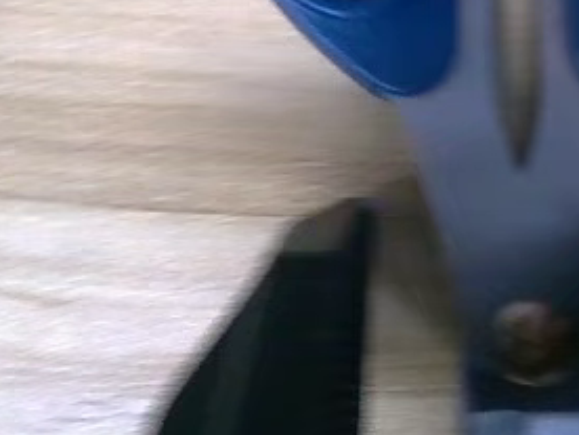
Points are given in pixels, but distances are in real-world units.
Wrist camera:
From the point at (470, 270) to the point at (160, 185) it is 1.7 inches.
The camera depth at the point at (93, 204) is 4.5 inches.
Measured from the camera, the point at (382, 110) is 4.4 inches away.
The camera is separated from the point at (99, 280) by 4.5 inches.
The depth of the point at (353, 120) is 4.4 inches.
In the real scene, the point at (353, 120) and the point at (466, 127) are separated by 0.7 inches, point to point.
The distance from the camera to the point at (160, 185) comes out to 4.5 inches.
